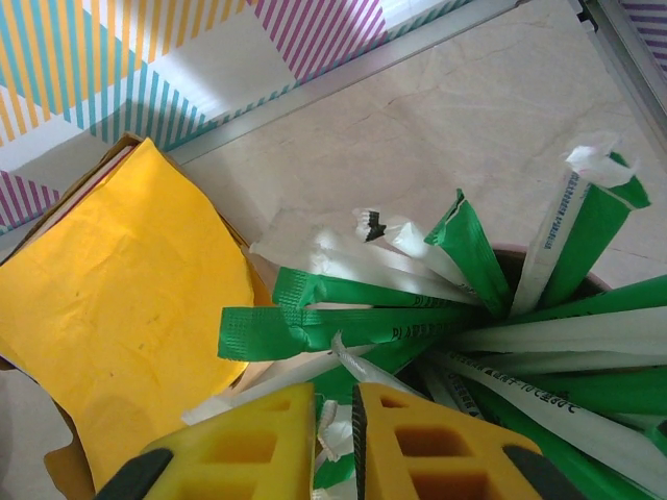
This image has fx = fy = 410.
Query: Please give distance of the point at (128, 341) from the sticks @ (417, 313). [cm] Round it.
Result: Around 25 centimeters.
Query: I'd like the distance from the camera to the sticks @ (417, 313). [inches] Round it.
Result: Depth: 6 inches.
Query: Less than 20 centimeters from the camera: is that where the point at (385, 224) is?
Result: yes
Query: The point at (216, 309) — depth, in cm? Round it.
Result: Close to 29 centimeters.
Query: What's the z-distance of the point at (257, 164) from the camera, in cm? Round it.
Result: It's roughly 35 centimeters from the lens.
